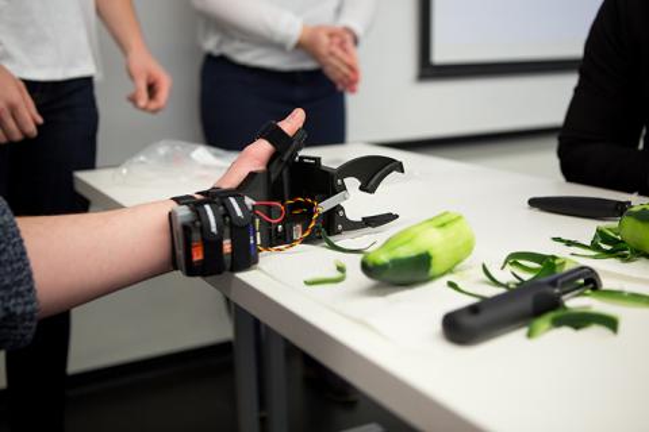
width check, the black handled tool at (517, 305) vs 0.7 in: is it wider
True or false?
True

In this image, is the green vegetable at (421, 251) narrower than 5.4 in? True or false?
True

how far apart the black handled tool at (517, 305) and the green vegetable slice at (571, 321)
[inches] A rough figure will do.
Somewhere around 2 in.

